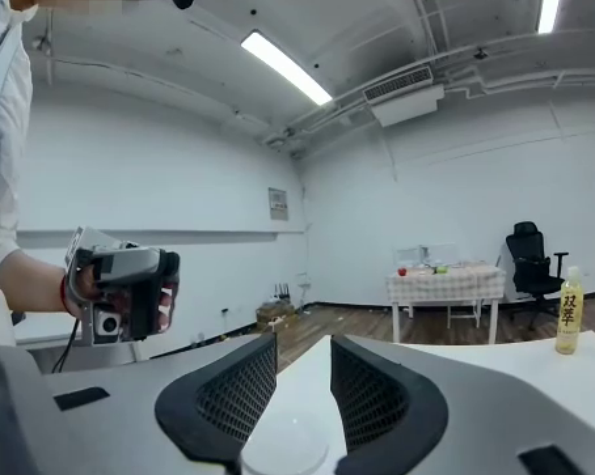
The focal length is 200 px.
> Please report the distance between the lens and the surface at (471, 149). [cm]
About 204.1 cm.
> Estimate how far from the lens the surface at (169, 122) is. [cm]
About 201.9 cm.
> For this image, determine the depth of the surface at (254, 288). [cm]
About 286.8 cm.
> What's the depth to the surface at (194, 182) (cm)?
About 225.0 cm.
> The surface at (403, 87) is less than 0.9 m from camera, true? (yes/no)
No.
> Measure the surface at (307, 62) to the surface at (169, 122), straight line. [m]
About 1.870 m.
